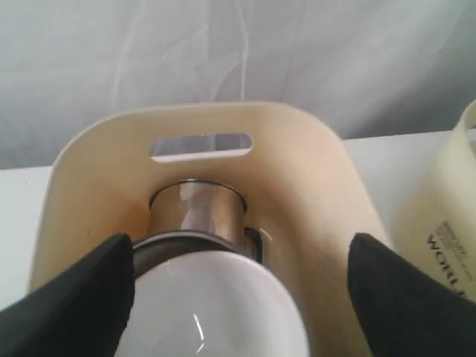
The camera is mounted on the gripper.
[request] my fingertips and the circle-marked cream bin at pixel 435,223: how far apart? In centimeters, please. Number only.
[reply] 22.8
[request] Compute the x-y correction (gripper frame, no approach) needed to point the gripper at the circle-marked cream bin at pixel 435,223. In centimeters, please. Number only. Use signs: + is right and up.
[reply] [15.3, -7.4]
